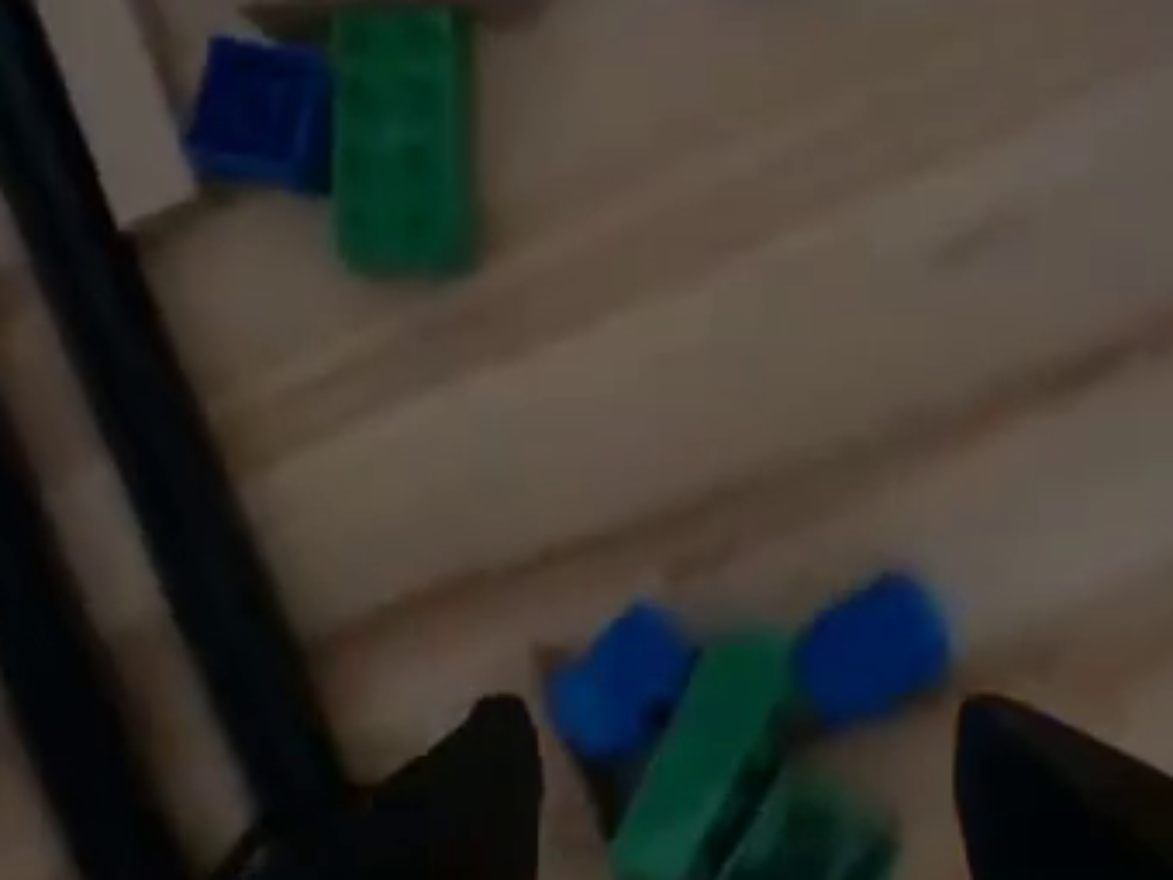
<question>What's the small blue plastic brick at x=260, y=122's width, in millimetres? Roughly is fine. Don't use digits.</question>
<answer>Thirty-five millimetres</answer>
